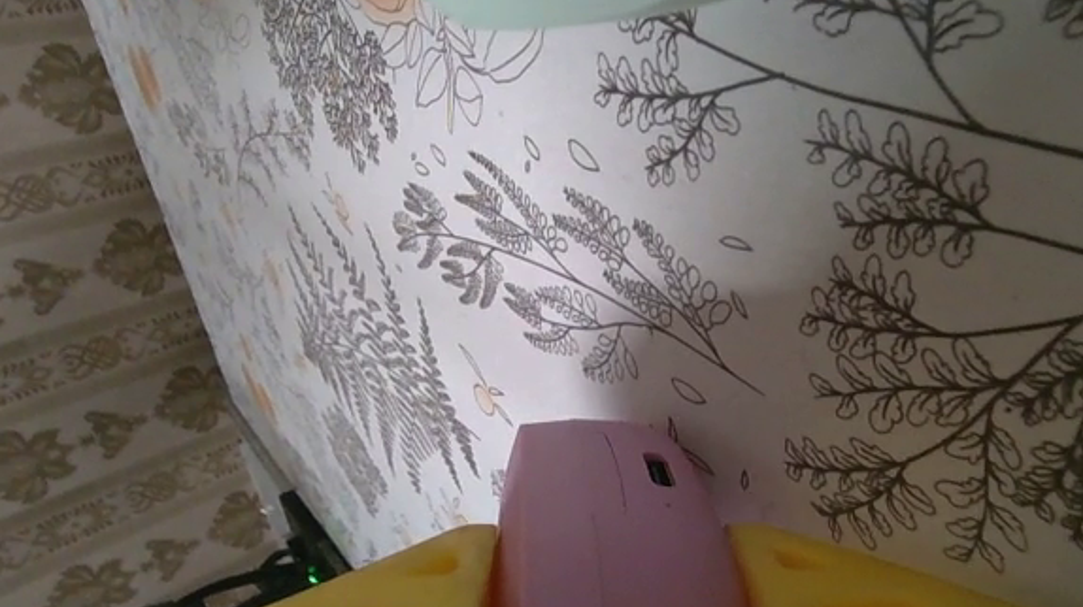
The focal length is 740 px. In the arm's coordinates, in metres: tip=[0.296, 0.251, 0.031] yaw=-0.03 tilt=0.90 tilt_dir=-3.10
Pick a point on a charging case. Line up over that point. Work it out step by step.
Charging case: at (614, 583)
Spot straight below the gripper: (735, 483)
Offset right in the image ≈ 0.012 m (as if seen from straight overhead; perspective puts the point's pixel left of the landing spot)
Offset up in the image ≈ 0.014 m (as if seen from straight overhead; perspective puts the point's pixel below the landing spot)
Image right, in the arm's axes = (cos(yaw), sin(yaw)) = (cos(-0.03), sin(-0.03)) = (1.000, -0.030)
Image up, in the arm's axes = (-sin(yaw), cos(yaw)) = (0.030, 1.000)
Move = offset right × image right + offset up × image up = 0.012 × (1.000, -0.030) + 0.014 × (0.030, 1.000) = (0.012, 0.014) m
Target = tip + move = (0.296, 0.251) + (0.012, 0.014) = (0.308, 0.265) m
Distance to move = √(0.012² + 0.014²) = 0.018 m
Already lined up (within 0.02 m)? 0.018 < 0.02, so yes
